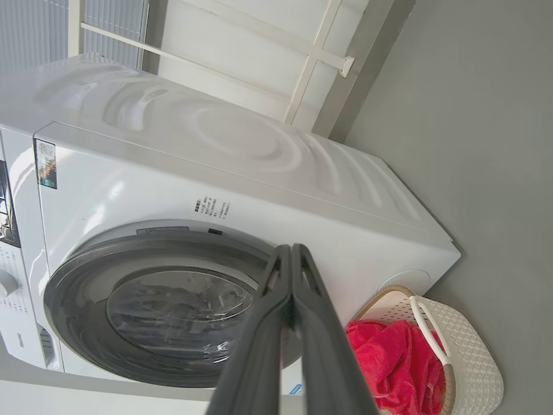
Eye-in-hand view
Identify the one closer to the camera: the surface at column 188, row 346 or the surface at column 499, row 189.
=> the surface at column 499, row 189
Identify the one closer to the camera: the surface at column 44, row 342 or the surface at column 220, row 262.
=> the surface at column 220, row 262
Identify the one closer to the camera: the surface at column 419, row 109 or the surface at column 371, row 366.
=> the surface at column 371, row 366
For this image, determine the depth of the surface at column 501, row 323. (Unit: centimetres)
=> 42 centimeters
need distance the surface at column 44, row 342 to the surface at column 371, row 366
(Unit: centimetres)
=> 65 centimeters
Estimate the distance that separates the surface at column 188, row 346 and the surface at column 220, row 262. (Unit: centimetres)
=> 33 centimeters
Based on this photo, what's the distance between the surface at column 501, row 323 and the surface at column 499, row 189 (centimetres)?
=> 23 centimeters
